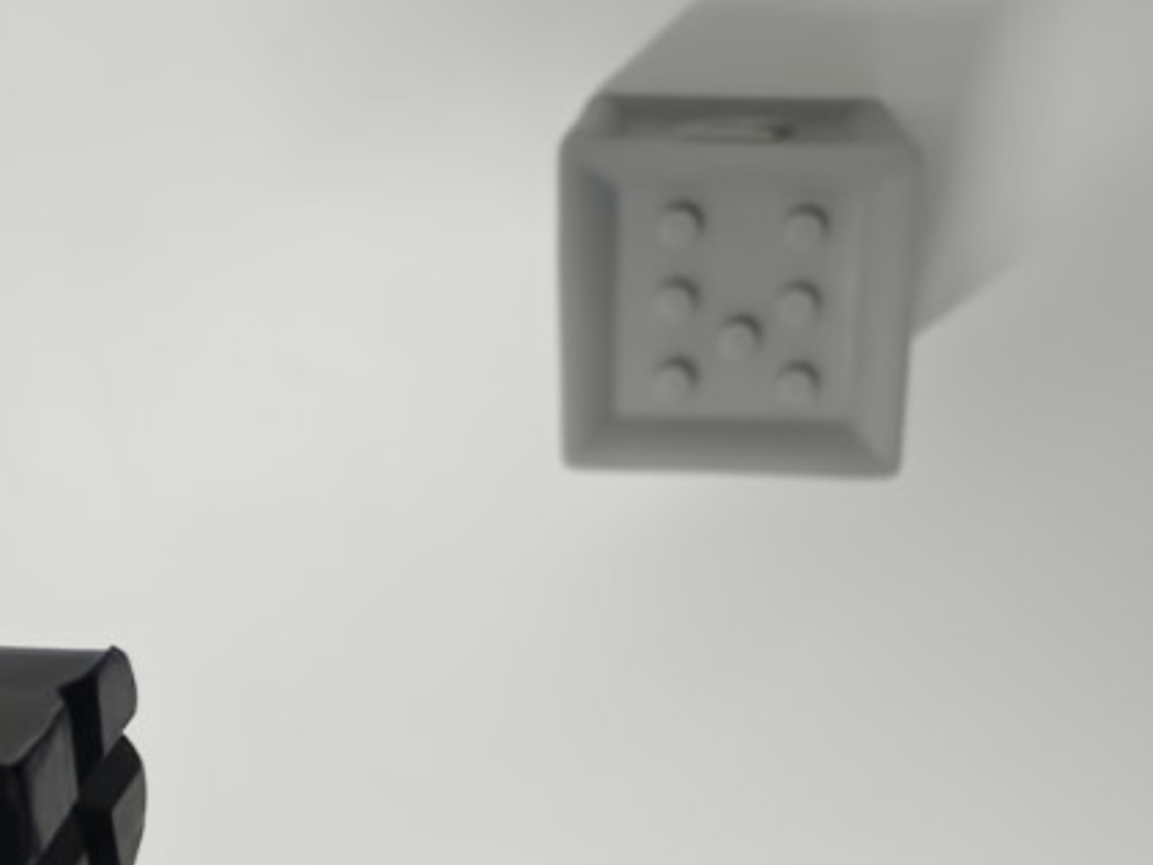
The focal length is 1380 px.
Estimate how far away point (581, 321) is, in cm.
21.4
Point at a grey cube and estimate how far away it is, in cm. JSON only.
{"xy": [735, 228], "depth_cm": 21.3}
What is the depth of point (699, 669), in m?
0.290
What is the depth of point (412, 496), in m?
0.278
